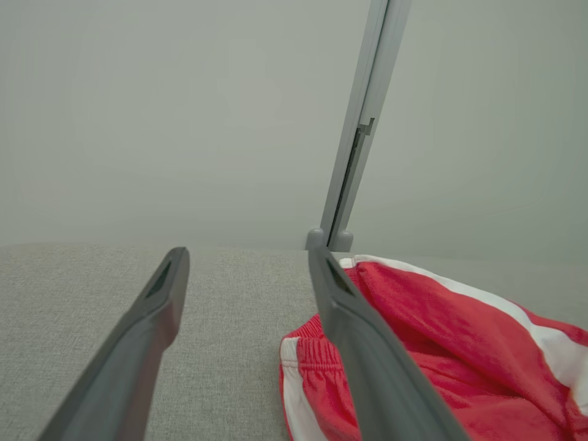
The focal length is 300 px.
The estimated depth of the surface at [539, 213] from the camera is 0.82 m.
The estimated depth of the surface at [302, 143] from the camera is 0.65 m.
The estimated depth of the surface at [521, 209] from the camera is 0.80 m.
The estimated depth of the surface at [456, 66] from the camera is 0.62 m.
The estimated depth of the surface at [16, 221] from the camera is 0.62 m.
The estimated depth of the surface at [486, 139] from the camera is 0.70 m.
